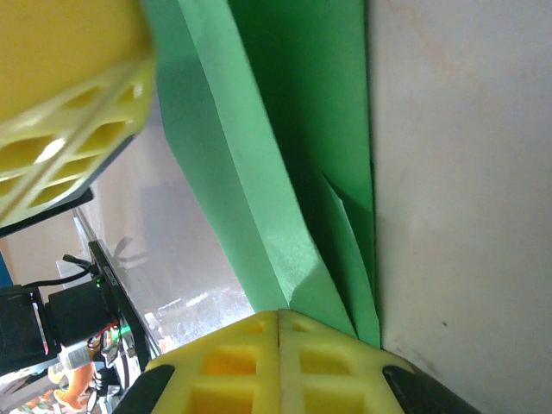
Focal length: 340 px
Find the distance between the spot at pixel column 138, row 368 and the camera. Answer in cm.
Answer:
About 38.2 cm
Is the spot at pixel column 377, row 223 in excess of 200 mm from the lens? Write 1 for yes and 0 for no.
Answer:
0
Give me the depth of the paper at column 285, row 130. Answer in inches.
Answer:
About 2.7 in
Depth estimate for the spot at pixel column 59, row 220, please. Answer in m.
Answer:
About 0.636 m
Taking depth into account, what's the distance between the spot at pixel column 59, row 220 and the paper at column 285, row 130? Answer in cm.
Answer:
About 69.9 cm
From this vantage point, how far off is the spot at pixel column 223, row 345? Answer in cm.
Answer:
About 7.2 cm
